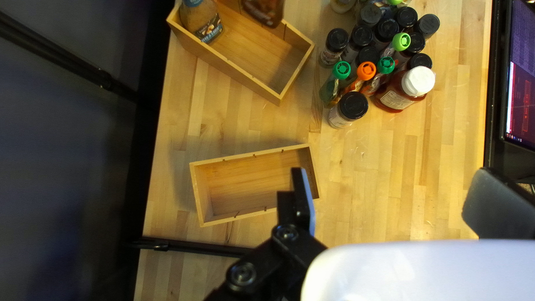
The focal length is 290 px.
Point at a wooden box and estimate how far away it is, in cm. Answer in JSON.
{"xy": [238, 181], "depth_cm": 67.0}
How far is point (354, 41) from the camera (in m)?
0.596
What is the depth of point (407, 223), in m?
0.669
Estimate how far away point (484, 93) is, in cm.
69.1
